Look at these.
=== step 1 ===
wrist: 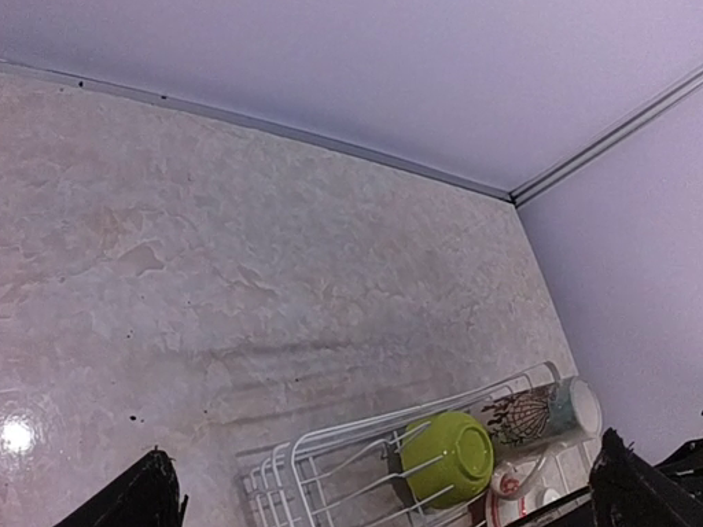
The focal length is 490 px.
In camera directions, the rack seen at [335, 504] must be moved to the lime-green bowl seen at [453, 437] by 11 centimeters right, 5 centimeters up and 5 centimeters forward.
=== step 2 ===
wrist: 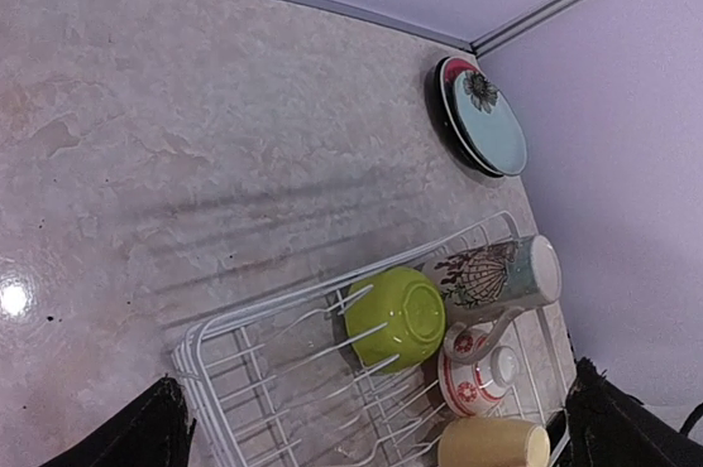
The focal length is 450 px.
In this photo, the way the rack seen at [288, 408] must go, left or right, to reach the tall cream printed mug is right.
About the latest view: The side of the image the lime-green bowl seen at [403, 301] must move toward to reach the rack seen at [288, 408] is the left.
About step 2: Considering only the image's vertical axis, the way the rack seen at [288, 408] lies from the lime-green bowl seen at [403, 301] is down.
